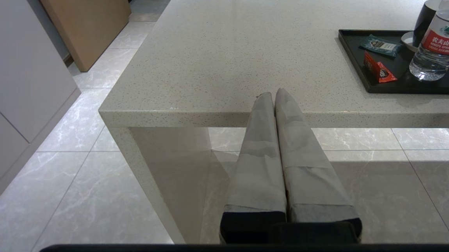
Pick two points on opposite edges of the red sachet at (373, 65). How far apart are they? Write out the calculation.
Actual span ≈ 6.9 cm
Endpoints: (364, 57), (389, 81)
Apparent span = √((389 − 364)² + (81 − 57)²) = 35 px
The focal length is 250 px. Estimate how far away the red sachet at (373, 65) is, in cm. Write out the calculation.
Distance from the camera = focal length × actual span / apparent span = 250 × 6.9 / 35 = 49.3 cm
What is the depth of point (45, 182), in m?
1.29
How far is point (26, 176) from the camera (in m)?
1.32
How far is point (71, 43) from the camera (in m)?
1.87
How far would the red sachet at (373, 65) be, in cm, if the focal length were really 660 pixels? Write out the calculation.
Distance from the camera = focal length × actual span / apparent span = 660 × 6.9 / 35 = 130.1 cm
